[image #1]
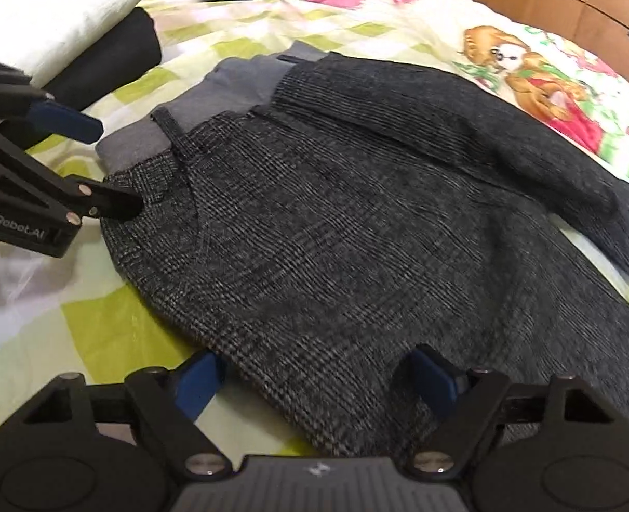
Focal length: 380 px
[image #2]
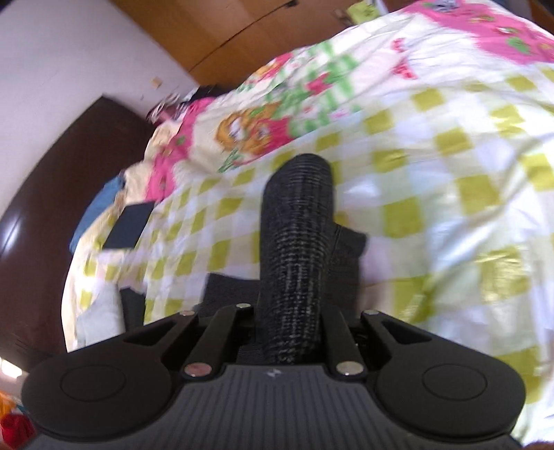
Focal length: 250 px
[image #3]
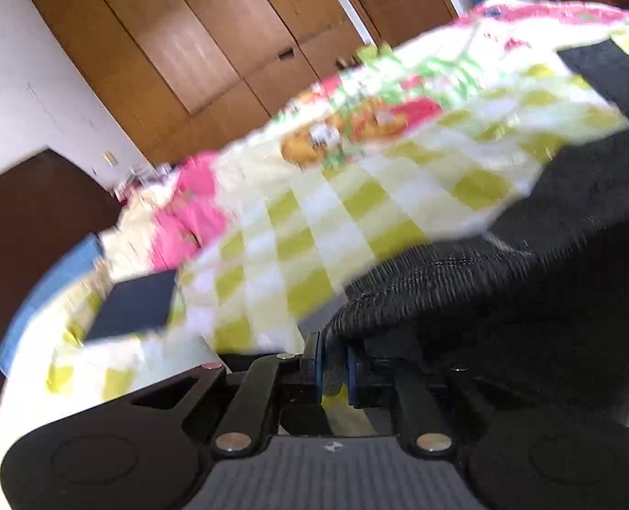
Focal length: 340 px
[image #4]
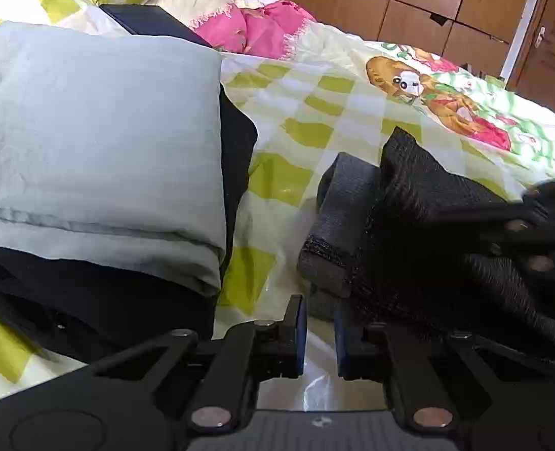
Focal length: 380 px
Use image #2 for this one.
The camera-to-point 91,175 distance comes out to 41.9 inches.
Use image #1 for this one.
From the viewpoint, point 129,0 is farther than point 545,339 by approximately 4.7 inches.
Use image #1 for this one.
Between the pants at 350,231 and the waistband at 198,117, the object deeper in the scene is the waistband.
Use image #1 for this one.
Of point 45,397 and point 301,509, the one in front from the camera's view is point 301,509.
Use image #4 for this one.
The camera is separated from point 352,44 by 33.8 inches.
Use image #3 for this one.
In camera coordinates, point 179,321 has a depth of 18.4 inches.
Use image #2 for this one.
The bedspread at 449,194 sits 10.6 inches from the camera.
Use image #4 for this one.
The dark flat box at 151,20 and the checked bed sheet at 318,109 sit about 14.2 inches from each other.
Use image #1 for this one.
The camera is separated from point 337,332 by 6.5 inches.
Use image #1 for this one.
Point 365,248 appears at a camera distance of 8.3 inches.
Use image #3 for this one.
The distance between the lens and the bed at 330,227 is 17.2 inches.
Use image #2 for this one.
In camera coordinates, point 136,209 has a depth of 36.4 inches.
